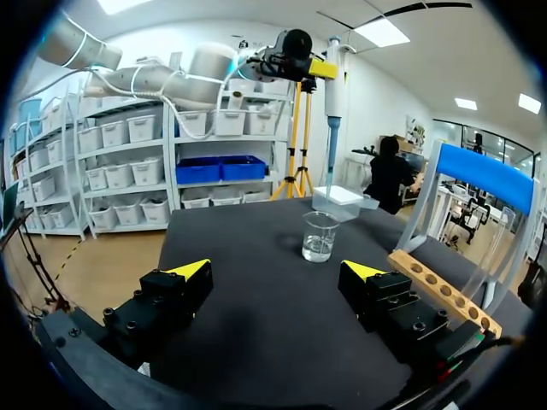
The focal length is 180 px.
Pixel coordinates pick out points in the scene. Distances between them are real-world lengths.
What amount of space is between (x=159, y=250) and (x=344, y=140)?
288.0 cm

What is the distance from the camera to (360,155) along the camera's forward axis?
2204 mm

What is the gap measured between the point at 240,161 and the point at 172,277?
2034 mm

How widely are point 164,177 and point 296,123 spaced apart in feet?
4.66

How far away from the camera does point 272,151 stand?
2244mm

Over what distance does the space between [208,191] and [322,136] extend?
68.90 inches

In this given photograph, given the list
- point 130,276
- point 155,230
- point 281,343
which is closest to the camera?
point 281,343

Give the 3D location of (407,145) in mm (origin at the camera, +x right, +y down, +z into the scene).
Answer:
(2799, -1152, 3011)

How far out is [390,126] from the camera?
293.5 cm

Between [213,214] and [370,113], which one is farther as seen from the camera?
[370,113]

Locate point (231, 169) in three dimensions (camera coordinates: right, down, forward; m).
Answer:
(-0.414, -0.269, 1.584)

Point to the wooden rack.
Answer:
(440, 291)

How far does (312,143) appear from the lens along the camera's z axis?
244.1cm

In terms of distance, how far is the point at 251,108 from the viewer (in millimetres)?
1492

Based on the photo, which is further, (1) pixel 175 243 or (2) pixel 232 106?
(2) pixel 232 106

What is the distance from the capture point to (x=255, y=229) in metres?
0.43

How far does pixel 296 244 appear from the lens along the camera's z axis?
0.38 meters

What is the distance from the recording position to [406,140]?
3271 mm
